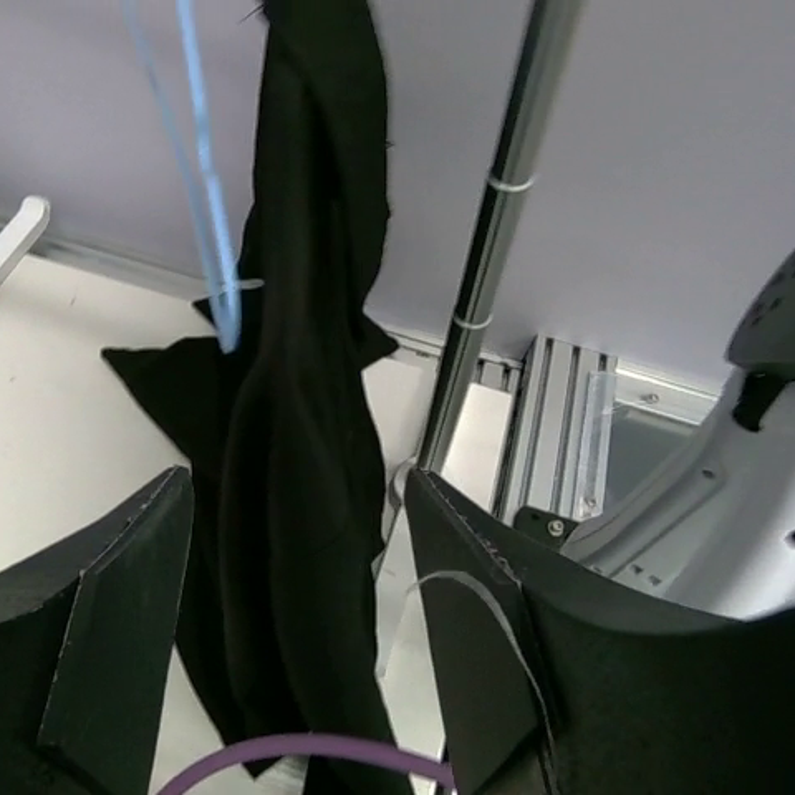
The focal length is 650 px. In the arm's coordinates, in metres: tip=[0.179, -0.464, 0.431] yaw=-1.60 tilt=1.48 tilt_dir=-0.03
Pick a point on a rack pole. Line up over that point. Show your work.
Rack pole: pixel (560, 32)
Going straight down, the gripper lands at: (281, 708)
Gap right in the picture: about 0.096 m
Gap up in the picture: about 0.191 m
Picture right, in the arm's axes = (cos(yaw), sin(yaw)) = (cos(-1.60), sin(-1.60)) = (-0.029, -1.000)
Picture up, in the arm's axes = (-sin(yaw), cos(yaw)) = (1.000, -0.029)
Move = gap right * picture right + gap up * picture up = 0.096 * (-0.029, -1.000) + 0.191 * (1.000, -0.029) = (0.188, -0.102) m
Target = tip + move = (0.179, -0.464) + (0.188, -0.102) = (0.367, -0.566) m
Length of the move = sqrt(0.188^2 + (-0.102)^2) = 0.214 m
Lined up before moving (within 0.02 m)? 0.214 >= 0.02, so no
